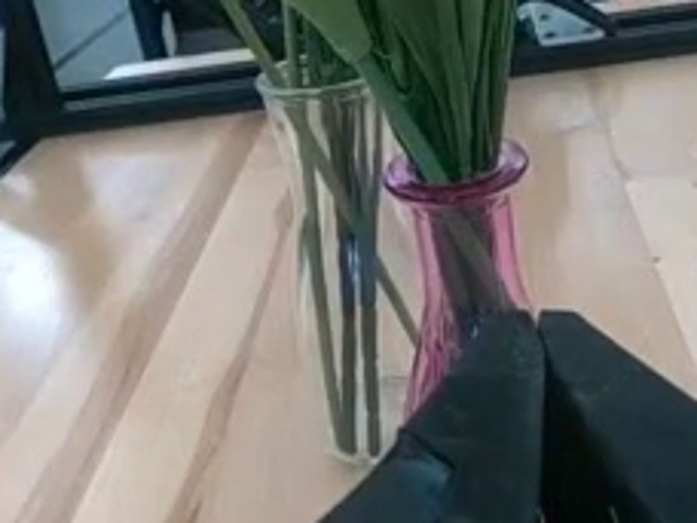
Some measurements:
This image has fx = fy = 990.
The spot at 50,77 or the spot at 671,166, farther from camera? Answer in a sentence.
The more distant is the spot at 50,77.
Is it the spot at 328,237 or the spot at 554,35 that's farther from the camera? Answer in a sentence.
That would be the spot at 554,35.
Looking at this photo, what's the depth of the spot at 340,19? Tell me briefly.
Close to 196 mm.
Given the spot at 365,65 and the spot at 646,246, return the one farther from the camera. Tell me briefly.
The spot at 646,246, by depth.
